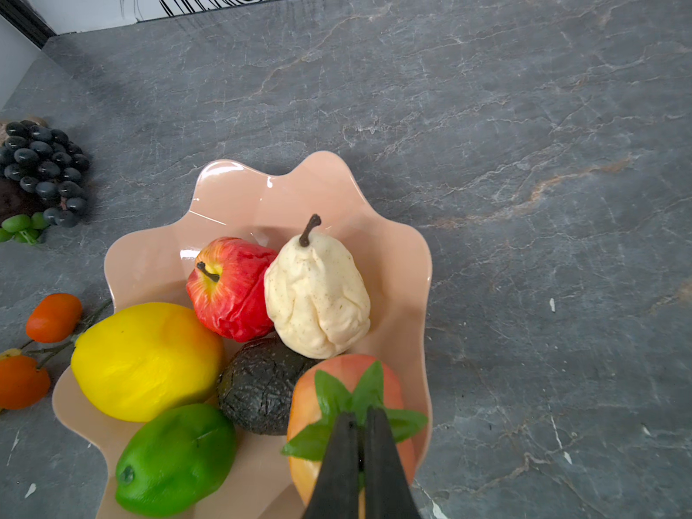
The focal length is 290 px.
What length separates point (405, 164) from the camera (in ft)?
0.902

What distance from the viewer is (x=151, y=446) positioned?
0.156 metres

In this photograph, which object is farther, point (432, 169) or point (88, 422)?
point (432, 169)

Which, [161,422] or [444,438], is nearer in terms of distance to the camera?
[161,422]

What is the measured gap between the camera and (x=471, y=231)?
0.780 ft

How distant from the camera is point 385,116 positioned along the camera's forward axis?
11.86 inches

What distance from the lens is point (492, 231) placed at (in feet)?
0.766

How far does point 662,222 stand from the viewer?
0.672 feet

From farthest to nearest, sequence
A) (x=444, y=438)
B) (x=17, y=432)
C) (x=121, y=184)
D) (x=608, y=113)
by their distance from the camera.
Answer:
1. (x=121, y=184)
2. (x=17, y=432)
3. (x=608, y=113)
4. (x=444, y=438)

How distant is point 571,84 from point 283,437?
37.0 centimetres

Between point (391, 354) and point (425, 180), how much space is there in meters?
0.154

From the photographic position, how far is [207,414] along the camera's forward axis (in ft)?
0.595

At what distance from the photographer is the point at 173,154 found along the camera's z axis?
0.359 m

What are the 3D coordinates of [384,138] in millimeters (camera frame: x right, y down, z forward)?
(39, -113, 292)

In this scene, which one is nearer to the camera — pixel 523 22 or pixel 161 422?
pixel 161 422

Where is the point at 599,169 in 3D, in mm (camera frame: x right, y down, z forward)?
(207, -69, 229)

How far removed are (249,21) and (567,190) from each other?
453mm

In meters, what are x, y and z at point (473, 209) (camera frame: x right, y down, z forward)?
(0.109, -0.039, 0.243)

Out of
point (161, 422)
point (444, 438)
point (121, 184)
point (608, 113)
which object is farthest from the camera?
point (121, 184)

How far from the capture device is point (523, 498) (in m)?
0.174

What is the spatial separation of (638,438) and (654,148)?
205mm

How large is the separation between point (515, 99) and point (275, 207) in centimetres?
24.3

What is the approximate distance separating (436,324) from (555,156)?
6.76 inches
